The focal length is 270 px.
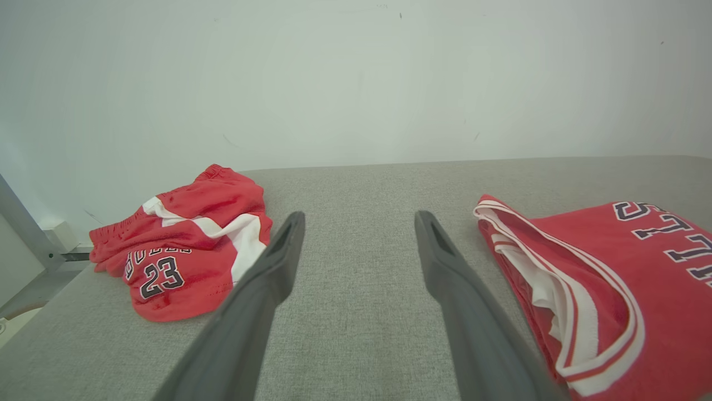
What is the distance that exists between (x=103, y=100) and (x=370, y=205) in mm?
670

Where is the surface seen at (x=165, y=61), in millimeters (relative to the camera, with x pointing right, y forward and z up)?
(-397, 538, 313)

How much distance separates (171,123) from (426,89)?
22.57 inches

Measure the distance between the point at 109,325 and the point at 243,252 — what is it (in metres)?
0.13

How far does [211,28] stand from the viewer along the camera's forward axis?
51.2 centimetres

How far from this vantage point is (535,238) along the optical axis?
0.781 ft

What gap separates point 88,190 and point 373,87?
0.77 m

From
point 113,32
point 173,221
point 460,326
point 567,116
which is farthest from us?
point 567,116

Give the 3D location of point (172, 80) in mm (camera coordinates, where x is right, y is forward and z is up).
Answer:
(-393, 556, 281)

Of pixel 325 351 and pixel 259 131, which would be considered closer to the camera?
pixel 325 351

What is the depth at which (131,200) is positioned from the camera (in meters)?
0.69

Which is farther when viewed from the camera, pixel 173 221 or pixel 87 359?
pixel 173 221

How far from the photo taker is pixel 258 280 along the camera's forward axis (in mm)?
74

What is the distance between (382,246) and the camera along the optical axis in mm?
276

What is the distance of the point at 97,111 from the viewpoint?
1.905 ft

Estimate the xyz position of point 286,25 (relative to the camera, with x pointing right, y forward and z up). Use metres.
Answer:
(-0.137, 0.513, 0.364)

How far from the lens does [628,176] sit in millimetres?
384

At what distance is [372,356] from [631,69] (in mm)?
800

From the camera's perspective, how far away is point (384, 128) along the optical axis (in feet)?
2.00

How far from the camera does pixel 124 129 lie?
1.970 ft

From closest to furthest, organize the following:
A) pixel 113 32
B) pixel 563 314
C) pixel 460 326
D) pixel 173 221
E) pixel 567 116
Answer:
pixel 460 326 < pixel 563 314 < pixel 173 221 < pixel 113 32 < pixel 567 116

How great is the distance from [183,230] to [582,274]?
35.0cm

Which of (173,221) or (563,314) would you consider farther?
(173,221)
